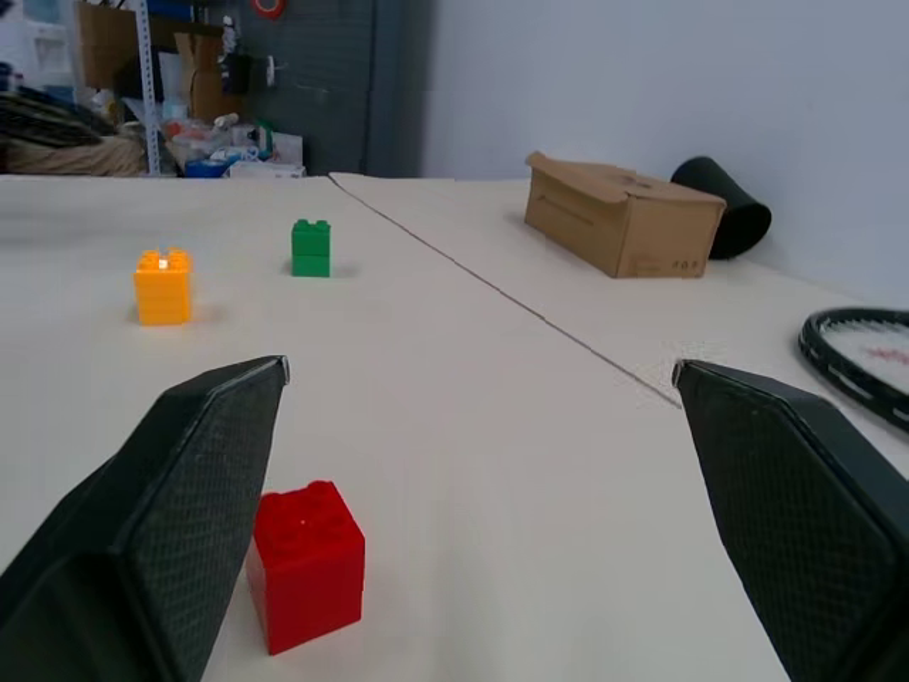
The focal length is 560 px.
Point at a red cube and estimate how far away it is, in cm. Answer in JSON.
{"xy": [308, 564], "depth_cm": 15.8}
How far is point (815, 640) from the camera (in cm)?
6.3
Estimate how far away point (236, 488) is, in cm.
7.7
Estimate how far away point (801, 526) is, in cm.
6.6
